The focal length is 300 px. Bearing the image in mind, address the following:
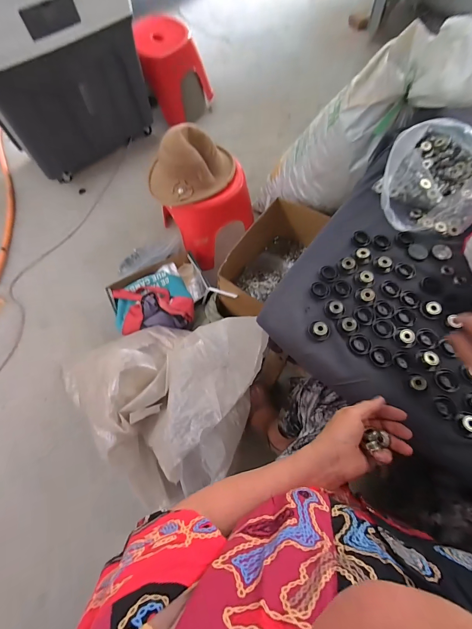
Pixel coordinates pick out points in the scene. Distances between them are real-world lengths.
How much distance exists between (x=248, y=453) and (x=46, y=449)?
0.583m

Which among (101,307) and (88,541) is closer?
(88,541)

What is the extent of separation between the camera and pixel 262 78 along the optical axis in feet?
5.641

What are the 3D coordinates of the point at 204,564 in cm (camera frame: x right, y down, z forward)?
(-2.6, 20.8, 25.3)

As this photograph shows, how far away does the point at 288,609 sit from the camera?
0.203 metres

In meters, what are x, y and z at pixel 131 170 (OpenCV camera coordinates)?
(-0.464, -0.643, 1.354)

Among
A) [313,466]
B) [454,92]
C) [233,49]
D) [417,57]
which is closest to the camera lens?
[313,466]

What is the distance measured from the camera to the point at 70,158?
4.189ft

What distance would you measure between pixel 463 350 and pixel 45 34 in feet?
4.518

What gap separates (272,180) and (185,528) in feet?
3.661

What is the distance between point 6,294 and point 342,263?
1165 mm

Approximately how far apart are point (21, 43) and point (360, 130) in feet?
3.402

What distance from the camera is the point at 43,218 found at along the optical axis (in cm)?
123.7

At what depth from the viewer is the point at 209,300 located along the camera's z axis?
3.179 feet

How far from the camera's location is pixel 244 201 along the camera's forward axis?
0.997 metres

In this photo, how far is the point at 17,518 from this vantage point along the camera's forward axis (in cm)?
81.4

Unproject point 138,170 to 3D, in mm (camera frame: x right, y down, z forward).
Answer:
(-435, -644, 1353)

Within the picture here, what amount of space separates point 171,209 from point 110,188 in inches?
19.34

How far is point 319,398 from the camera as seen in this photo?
532 millimetres

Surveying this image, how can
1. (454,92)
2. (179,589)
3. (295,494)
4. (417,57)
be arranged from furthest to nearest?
(417,57) > (454,92) > (295,494) > (179,589)

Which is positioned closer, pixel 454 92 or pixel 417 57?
pixel 454 92

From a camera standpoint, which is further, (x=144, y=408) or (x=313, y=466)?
(x=144, y=408)

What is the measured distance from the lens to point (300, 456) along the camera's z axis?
37.6 centimetres
